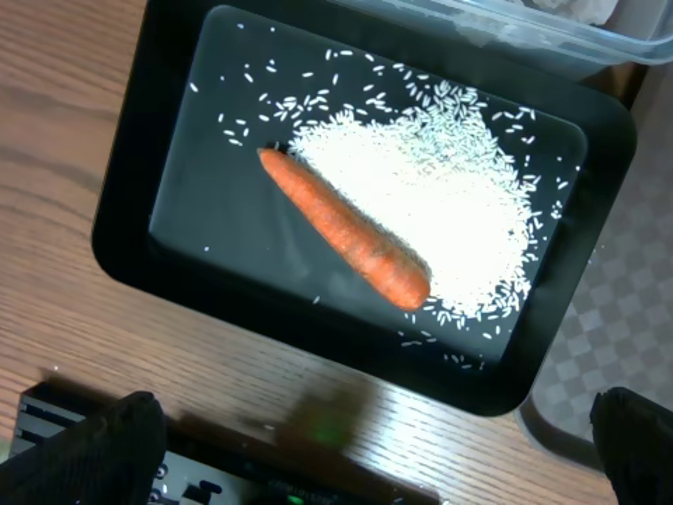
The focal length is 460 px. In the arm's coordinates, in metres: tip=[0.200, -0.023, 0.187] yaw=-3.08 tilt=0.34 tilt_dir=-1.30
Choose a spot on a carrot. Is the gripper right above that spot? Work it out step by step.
Carrot: pixel (389, 268)
Spot straight below the gripper: (394, 274)
Error right in the image ≈ -0.004 m
Error up in the image ≈ 0.003 m
Image right, in the arm's axes = (cos(yaw), sin(yaw)) = (cos(-3.08), sin(-3.08)) = (-0.998, -0.062)
Image up, in the arm's axes = (-sin(yaw), cos(yaw)) = (0.062, -0.998)
Move = error right × image right + error up × image up = -0.004 × (-0.998, -0.062) + 0.003 × (0.062, -0.998) = (0.004, -0.003) m
Target = tip + move = (0.200, -0.023) + (0.004, -0.003) = (0.204, -0.026) m
Length of the move = √(0.004² + (-0.003)²) = 0.005 m
Lined up (within 0.02 m)? 0.005 < 0.02, so yes
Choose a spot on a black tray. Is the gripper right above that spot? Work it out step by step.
Black tray: pixel (195, 212)
Spot straight below the gripper: (394, 274)
Error right in the image ≈ -0.132 m
Error up in the image ≈ 0.034 m
Image right, in the arm's axes = (cos(yaw), sin(yaw)) = (cos(-3.08), sin(-3.08)) = (-0.998, -0.062)
Image up, in the arm's axes = (-sin(yaw), cos(yaw)) = (0.062, -0.998)
Move = error right × image right + error up × image up = -0.132 × (-0.998, -0.062) + 0.034 × (0.062, -0.998) = (0.134, -0.026) m
Target = tip + move = (0.200, -0.023) + (0.134, -0.026) = (0.334, -0.049) m
Length of the move = √(0.134² + (-0.026)²) = 0.136 m
Lined up (within 0.02 m)? 0.136 ≥ 0.02, so no
